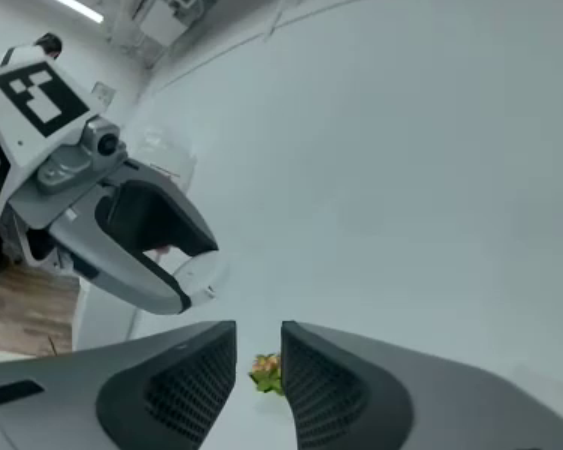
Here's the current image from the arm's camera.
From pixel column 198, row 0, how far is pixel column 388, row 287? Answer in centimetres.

Around 376.6 centimetres, point to point.

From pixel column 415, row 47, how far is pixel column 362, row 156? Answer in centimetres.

Around 41.6 centimetres, point to point.

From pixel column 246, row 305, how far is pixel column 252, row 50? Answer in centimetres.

Around 144.1 centimetres, point to point.

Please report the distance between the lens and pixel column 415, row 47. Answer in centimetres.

Estimated at 53.3 centimetres.

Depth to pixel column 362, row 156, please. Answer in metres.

It's 0.567 metres away.

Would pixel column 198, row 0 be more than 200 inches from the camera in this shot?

Nope.

